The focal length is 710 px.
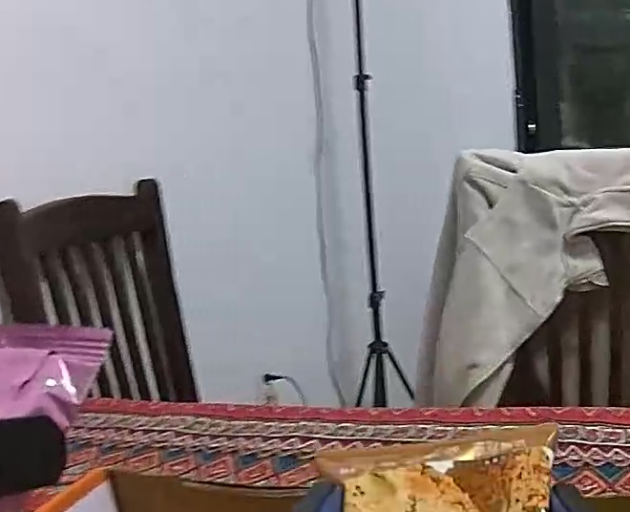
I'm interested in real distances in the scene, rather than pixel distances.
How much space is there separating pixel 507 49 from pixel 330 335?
35.51 inches

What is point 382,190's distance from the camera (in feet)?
6.029

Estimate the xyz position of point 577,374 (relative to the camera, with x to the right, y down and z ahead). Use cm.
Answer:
(43.5, 19.6, 111.5)

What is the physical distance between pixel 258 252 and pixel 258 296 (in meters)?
0.099

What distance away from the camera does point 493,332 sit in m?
1.087

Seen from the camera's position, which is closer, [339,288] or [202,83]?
[202,83]

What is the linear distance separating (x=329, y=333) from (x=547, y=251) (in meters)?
0.913

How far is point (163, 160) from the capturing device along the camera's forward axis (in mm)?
1301

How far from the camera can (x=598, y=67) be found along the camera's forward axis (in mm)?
1840

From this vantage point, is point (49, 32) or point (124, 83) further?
point (124, 83)

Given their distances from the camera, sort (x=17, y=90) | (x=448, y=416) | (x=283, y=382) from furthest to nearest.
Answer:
(x=283, y=382), (x=17, y=90), (x=448, y=416)

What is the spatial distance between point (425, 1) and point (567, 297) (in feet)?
3.344

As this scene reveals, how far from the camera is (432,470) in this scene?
0.129m

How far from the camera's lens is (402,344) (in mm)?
1878

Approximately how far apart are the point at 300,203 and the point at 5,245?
0.989 m

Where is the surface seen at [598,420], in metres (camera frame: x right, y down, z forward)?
(0.235, 0.136, 0.547)

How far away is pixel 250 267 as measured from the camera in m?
1.577

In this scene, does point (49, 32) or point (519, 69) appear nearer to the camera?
point (49, 32)

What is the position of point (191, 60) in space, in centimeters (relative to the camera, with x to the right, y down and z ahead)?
(-25.9, -39.6, 139.6)

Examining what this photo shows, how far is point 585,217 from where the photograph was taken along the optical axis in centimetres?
105.4

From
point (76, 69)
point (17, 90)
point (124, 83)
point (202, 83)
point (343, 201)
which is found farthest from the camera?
point (343, 201)

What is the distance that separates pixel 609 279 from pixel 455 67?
0.910 m

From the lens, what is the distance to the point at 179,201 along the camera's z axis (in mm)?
1350
